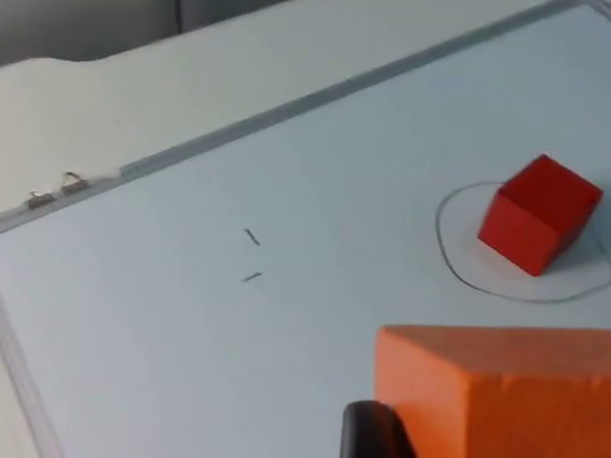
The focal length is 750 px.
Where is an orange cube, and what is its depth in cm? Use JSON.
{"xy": [535, 424], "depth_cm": 8.5}
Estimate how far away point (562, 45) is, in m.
0.672
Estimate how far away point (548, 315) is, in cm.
49.1
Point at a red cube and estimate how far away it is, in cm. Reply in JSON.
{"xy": [541, 210], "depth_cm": 47.4}
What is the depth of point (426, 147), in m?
0.590
